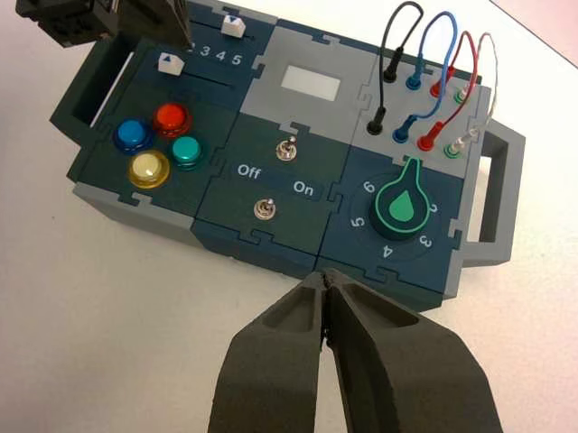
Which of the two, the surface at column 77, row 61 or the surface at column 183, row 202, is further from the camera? Comparing the surface at column 183, row 202 and the surface at column 77, row 61, the more distant object is the surface at column 77, row 61.
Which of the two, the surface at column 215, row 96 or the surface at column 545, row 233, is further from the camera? Comparing the surface at column 545, row 233 and the surface at column 215, row 96, the more distant object is the surface at column 545, row 233.
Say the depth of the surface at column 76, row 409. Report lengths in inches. The surface at column 76, row 409 lies at roughly 13.3 inches from the camera.
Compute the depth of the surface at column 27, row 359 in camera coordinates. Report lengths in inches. The picture puts the surface at column 27, row 359 at a depth of 13.8 inches.
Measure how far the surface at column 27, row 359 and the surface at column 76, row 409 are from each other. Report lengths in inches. The distance of the surface at column 27, row 359 from the surface at column 76, row 409 is about 2.6 inches.
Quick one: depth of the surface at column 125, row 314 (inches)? The range from the camera to the surface at column 125, row 314 is 14.3 inches.
